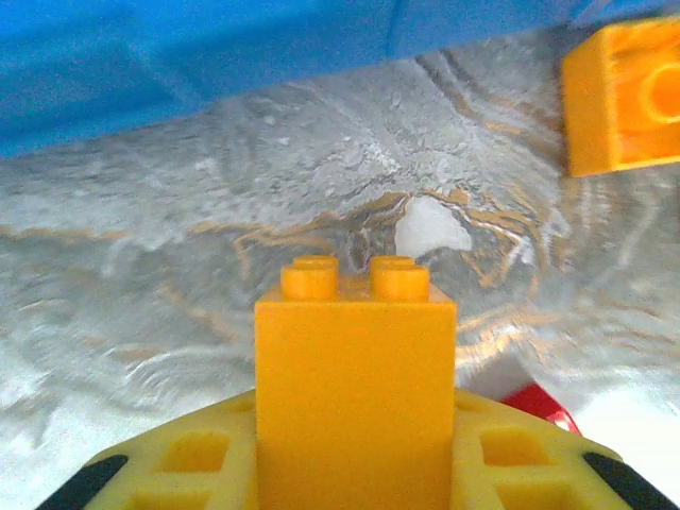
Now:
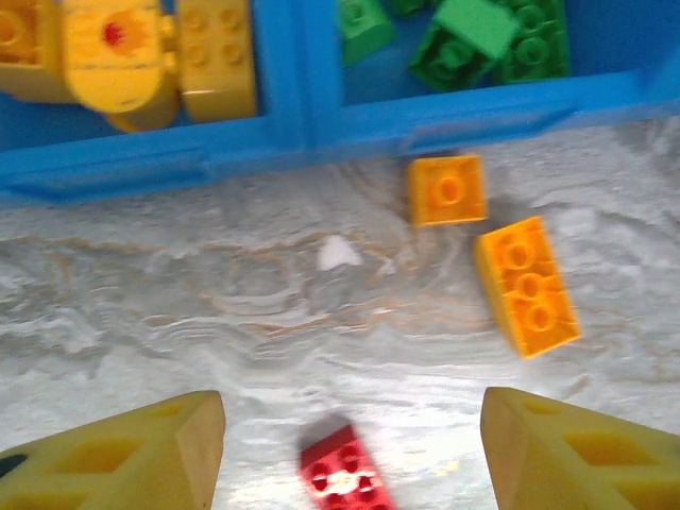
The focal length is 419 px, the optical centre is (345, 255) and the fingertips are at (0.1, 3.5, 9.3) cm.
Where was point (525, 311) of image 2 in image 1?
out of view
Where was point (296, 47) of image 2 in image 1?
out of view
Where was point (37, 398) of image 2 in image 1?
out of view
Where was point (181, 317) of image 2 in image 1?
[165, 347]
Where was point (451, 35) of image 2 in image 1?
out of view
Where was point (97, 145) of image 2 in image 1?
out of view
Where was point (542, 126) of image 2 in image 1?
out of view
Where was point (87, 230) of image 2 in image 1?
[2, 208]
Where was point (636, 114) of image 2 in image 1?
out of view
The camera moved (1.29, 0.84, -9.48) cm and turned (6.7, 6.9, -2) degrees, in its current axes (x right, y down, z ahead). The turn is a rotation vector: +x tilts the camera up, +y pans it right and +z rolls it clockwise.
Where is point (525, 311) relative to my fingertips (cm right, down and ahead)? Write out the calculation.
Same point in image 1: out of view, so can't triangulate
Depth by eye ~ 20.3 cm
Right of the camera = (x - centre x) * depth / focal length = (525 - 345) * 20.3 / 419 = 8.7 cm
Down from the camera = (y - centre y) * depth / focal length = (311 - 255) * 20.3 / 419 = 2.7 cm
Offset = (right, down, depth) - fingertips = (8.7, 2.7, 20.3) - (0.1, 3.5, 9.3) = (8.6, -0.8, 11.0) cm
Would closing now pinch that exact spot? no
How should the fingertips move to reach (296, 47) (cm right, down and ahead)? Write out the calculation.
Same point in image 1: out of view, so can't triangulate
Depth by eye ~ 12.4 cm
Right of the camera = (x - centre x) * depth / focal length = (296 - 345) * 12.4 / 419 = -1.5 cm
Down from the camera = (y - centre y) * depth / focal length = (47 - 255) * 12.4 / 419 = -6.2 cm
Offset = (right, down, depth) - fingertips = (-1.5, -6.2, 12.4) - (0.1, 3.5, 9.3) = (-1.6, -9.7, 3.1) cm
Would closing now pinch that exact spot? no
